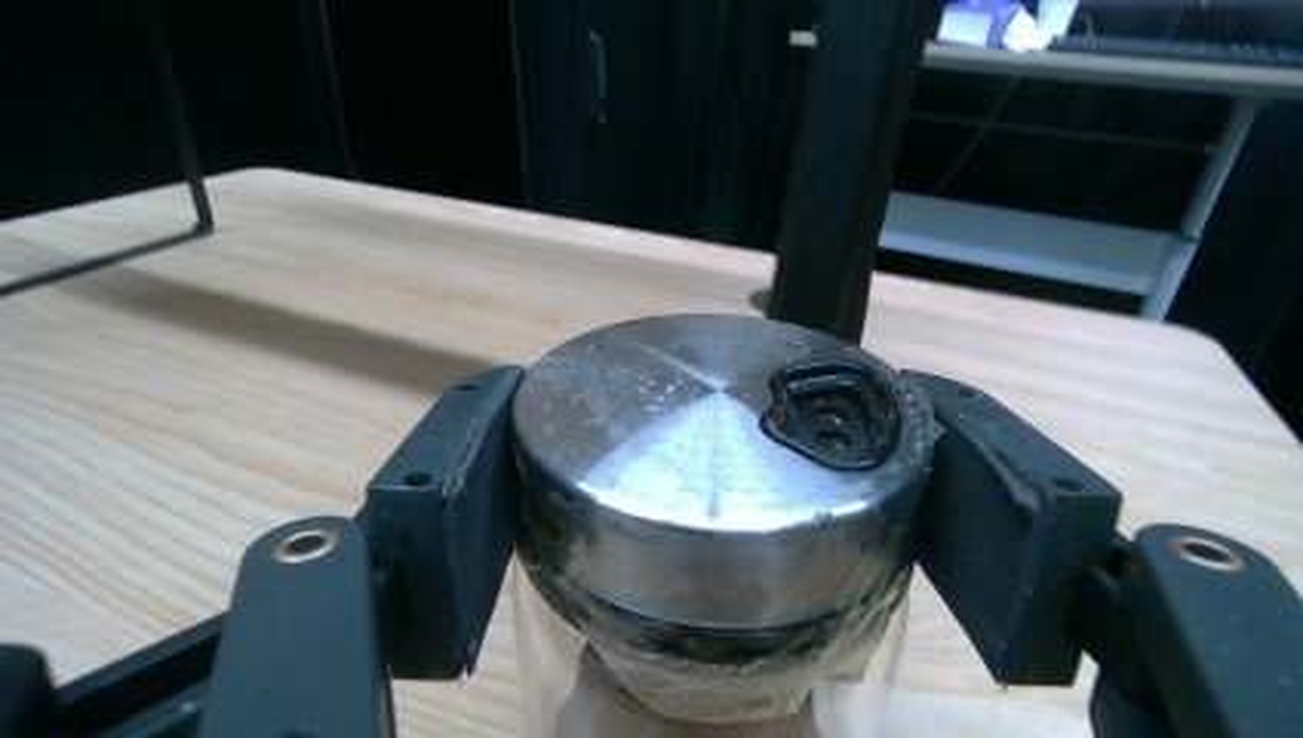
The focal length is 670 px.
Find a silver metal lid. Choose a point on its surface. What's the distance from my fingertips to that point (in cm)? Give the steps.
Where the fingertips would meet: pixel (702, 407), depth ≈ 11.2 cm
Silver metal lid: pixel (726, 438), depth ≈ 7.0 cm
Ahead = object depth - fingertip depth = 7.0 - 11.2 = -4.2 cm
Right of the fingertips ≈ -0.1 cm
Down from the fingertips ≈ 0.1 cm
Straight-line distance = √(ahead² + right² + down²) = √((-4.2)² + (-0.1)² + 0.1²) = 4.2 cm
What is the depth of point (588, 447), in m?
0.069
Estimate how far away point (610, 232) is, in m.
0.528
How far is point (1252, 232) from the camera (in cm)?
142.6
